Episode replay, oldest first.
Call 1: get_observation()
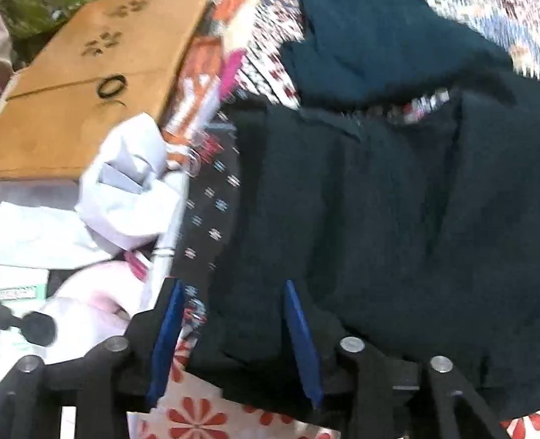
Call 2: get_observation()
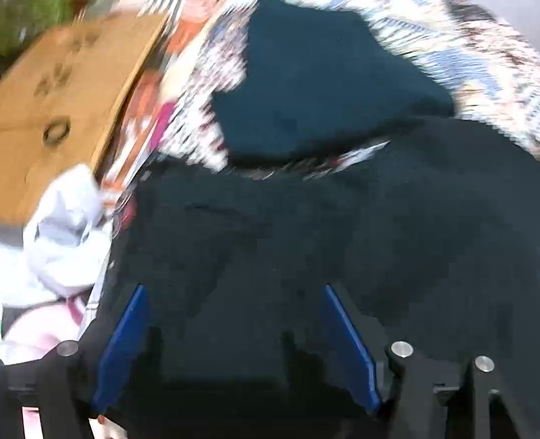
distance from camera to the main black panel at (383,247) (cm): 17.6
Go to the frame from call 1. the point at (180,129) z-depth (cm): 35.4
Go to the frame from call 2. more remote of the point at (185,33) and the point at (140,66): point at (185,33)
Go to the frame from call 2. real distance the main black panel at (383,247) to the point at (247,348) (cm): 9.8
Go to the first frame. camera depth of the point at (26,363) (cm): 5.6
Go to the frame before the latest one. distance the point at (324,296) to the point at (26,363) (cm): 13.3
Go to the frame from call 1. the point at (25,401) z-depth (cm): 4.5
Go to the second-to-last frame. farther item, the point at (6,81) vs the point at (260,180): point at (6,81)
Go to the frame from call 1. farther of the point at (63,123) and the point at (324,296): point at (63,123)
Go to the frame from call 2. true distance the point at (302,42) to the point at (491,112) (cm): 26.0
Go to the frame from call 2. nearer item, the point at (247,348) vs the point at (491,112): point at (247,348)
